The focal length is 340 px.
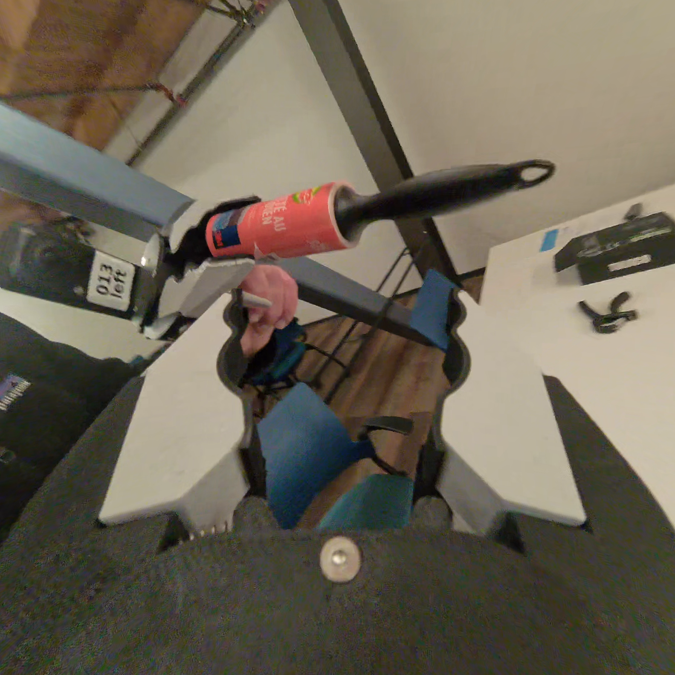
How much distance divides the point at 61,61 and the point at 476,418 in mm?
4618

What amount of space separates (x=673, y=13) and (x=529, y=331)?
2368 mm

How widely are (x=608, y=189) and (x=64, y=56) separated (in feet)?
15.292

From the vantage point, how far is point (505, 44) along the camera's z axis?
2.161 m

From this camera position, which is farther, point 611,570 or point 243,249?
point 243,249

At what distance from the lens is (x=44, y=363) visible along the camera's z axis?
1.077 feet

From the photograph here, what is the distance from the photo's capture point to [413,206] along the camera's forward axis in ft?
0.414

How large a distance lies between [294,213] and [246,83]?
3.813 m

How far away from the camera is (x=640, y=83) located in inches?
79.08

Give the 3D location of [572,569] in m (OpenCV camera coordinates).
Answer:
(0.036, 0.035, 0.053)

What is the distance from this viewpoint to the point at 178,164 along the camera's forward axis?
3945mm

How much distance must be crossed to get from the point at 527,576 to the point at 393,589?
0.062ft

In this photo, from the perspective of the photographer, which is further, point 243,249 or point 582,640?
point 243,249

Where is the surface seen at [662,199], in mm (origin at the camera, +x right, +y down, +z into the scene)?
(1194, -514, 1215)

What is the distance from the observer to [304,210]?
0.146 meters

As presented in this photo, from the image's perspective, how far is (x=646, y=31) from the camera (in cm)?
187.6

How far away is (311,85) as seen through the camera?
9.353ft

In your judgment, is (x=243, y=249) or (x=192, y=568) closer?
(x=192, y=568)

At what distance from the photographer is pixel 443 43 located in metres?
2.297

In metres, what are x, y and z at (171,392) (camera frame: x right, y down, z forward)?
(-0.040, 0.012, 0.084)

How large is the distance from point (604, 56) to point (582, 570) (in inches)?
121.91
